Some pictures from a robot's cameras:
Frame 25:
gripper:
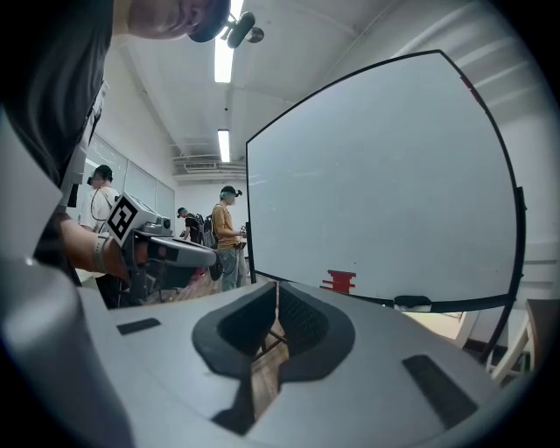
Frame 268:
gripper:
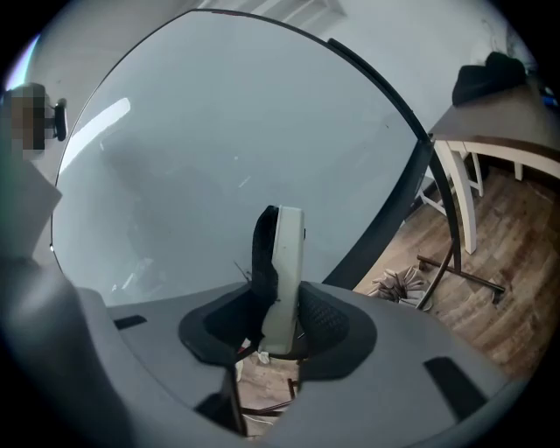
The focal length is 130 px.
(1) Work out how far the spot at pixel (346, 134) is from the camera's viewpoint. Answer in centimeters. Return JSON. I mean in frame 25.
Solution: {"estimate_cm": 41.6}
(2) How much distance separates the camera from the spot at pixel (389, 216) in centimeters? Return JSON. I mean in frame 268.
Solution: {"estimate_cm": 18.3}
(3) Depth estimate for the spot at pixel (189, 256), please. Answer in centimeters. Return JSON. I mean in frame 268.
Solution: {"estimate_cm": 17.1}
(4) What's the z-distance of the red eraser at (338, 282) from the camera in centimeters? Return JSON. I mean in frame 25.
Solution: {"estimate_cm": 45.0}
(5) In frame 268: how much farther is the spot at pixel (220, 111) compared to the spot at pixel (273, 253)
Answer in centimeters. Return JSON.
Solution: {"estimate_cm": 6.4}
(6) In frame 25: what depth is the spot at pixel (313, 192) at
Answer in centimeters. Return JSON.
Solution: {"estimate_cm": 52.6}
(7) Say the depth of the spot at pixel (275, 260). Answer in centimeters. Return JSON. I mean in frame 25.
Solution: {"estimate_cm": 68.8}
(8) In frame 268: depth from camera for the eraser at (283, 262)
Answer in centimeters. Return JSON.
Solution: {"estimate_cm": 9.2}
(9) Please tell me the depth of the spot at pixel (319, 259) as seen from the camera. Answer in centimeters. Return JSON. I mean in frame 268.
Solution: {"estimate_cm": 19.2}
